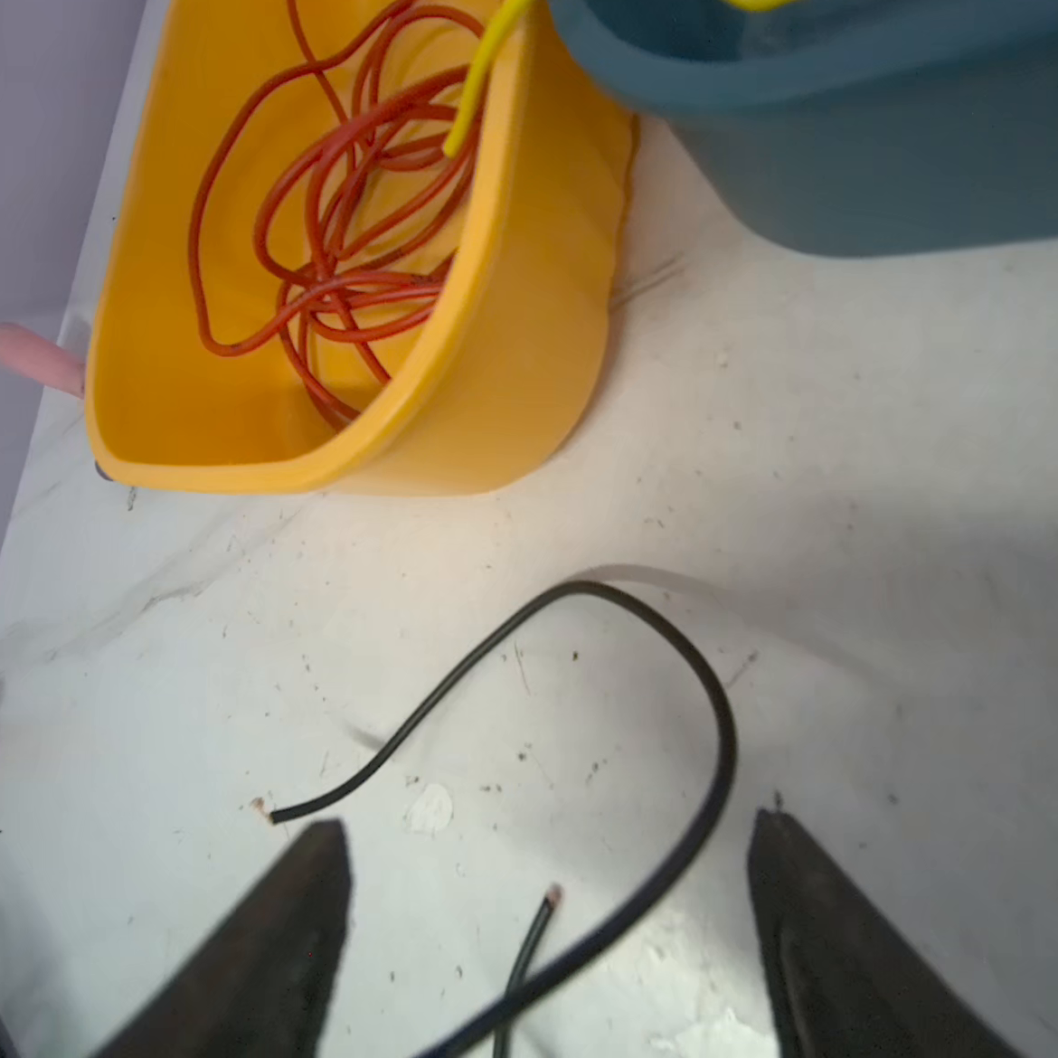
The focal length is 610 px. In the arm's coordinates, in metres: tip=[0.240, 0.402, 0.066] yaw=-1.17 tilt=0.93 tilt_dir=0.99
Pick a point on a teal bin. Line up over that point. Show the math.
Teal bin: at (925, 110)
Going straight down, the gripper lands at: (667, 796)
Offset right in the picture ≈ 0.065 m
Offset up in the picture ≈ 0.091 m
Picture right, in the arm's axes = (cos(yaw), sin(yaw)) = (cos(-1.17), sin(-1.17)) = (0.390, -0.921)
Picture up, in the arm's axes = (-sin(yaw), cos(yaw)) = (0.921, 0.390)
Move = offset right × picture right + offset up × picture up = 0.065 × (0.390, -0.921) + 0.091 × (0.921, 0.390) = (0.109, -0.024) m
New position = tip + move = (0.240, 0.402) + (0.109, -0.024) = (0.349, 0.378) m
Length of the move = √(0.109² + (-0.024)²) = 0.112 m
Lined up already (within 0.02 m)? 0.112 ≥ 0.02, so no
